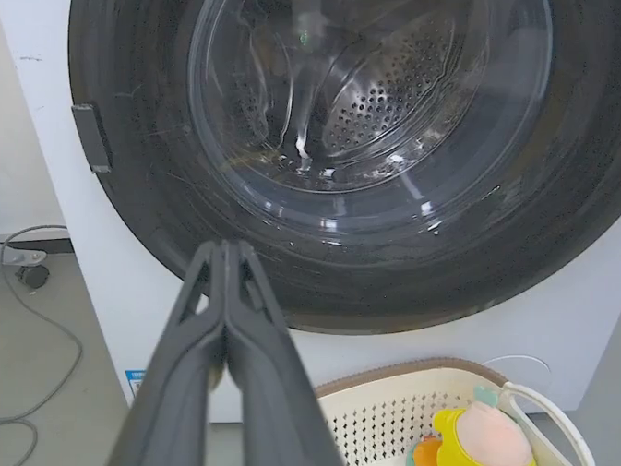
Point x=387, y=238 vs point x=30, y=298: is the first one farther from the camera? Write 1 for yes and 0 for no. 0
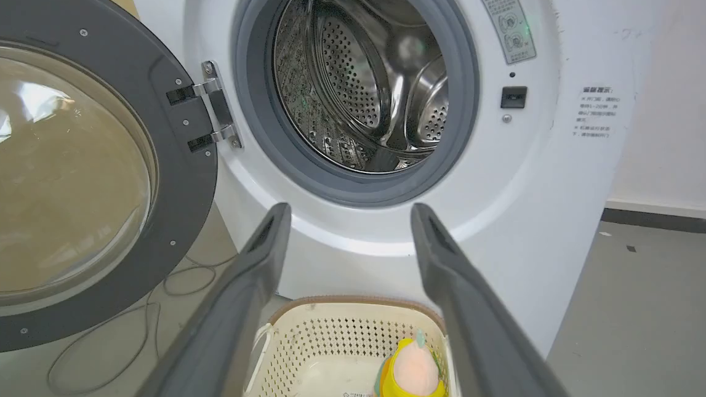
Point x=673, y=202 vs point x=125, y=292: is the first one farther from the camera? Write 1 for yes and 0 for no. 1
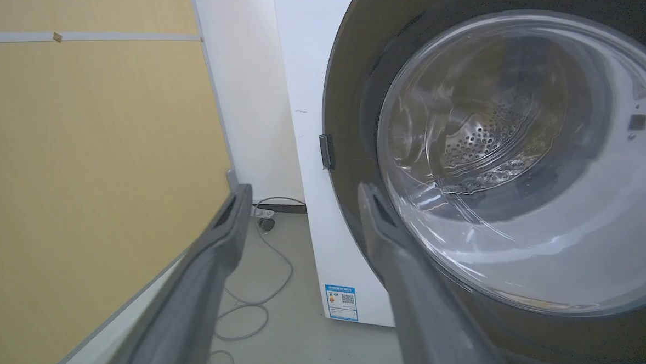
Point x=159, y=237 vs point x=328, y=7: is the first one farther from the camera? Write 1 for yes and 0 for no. 1
